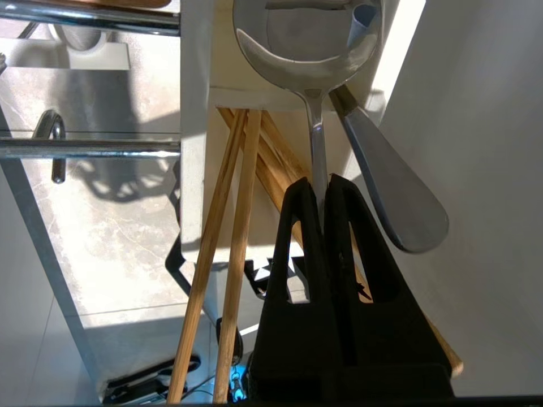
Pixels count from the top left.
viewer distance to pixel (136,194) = 873 millimetres
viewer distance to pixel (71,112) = 716 millimetres
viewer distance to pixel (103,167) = 816 millimetres
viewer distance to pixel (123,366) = 1346 millimetres
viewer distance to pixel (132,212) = 903 millimetres
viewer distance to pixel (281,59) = 136 millimetres
